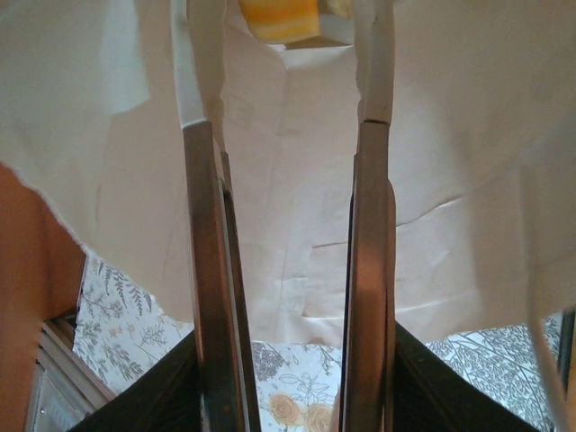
How far away does the surface at (252, 134) sit from the point where this was shot?
A) 26.8 centimeters B) 47.5 centimeters
=> A
Measure how far the surface at (404, 345) and the surface at (493, 323) are from each other.
A) 19.4 centimeters B) 34.4 centimeters
=> A
I need to know if the surface at (404, 345) is closer than 4 centimeters to the camera.
A) No B) Yes
=> A
Which of the surface at (481, 281) or the surface at (28, 414) is the shorter distance from the camera?
A) the surface at (28, 414) B) the surface at (481, 281)
=> B
Estimate the true distance between the surface at (522, 161) and the surface at (481, 281).
A) 3.9 centimeters B) 7.9 centimeters C) 1.9 centimeters
=> B
how far between the surface at (536, 362) and the surface at (28, 414)
A) 135.6 centimeters B) 73.4 centimeters
=> B
